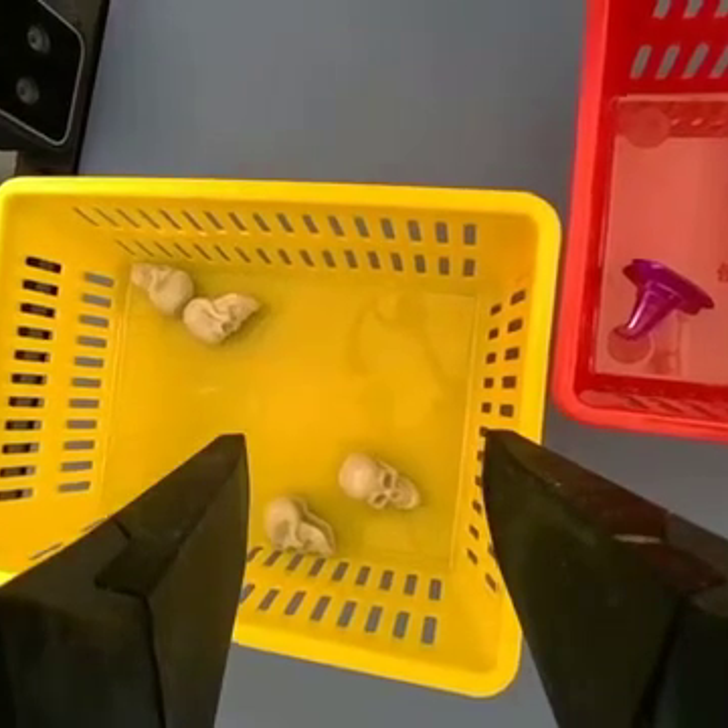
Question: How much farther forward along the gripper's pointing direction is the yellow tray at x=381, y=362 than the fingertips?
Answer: 0.10 m

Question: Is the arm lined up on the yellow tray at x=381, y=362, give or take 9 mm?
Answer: No

